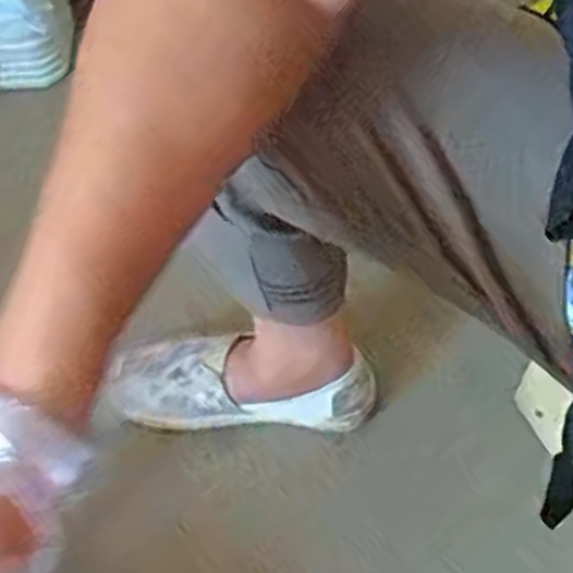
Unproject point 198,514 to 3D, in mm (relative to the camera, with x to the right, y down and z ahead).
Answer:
(-80, 209, 726)

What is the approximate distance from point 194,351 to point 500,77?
41.3 centimetres

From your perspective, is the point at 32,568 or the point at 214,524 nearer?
the point at 32,568

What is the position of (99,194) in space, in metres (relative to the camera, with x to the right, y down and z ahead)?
(-0.070, -0.034, 0.300)

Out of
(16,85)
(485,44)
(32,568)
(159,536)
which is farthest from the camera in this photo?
(16,85)

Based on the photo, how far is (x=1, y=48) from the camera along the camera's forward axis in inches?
34.92

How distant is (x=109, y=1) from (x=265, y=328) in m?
0.44

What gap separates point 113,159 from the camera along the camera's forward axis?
30.2 centimetres

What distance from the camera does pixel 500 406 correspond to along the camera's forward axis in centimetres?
78.2

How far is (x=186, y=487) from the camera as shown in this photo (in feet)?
2.40

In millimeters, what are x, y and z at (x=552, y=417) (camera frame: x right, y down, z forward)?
(234, 116, 703)

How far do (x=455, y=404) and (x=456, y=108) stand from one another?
43.9 cm

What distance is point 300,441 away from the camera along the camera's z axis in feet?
2.52

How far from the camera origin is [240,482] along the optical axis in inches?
29.46

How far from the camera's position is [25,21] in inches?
34.05

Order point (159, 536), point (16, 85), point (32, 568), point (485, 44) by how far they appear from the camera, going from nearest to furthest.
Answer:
point (32, 568) → point (485, 44) → point (159, 536) → point (16, 85)

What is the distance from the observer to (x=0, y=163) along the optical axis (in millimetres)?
1049

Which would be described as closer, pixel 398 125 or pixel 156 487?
pixel 398 125

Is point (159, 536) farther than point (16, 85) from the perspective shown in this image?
No

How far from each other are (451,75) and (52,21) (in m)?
0.63

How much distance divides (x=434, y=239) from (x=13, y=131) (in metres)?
0.73

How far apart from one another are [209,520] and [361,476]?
0.15 meters

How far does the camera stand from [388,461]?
770 mm
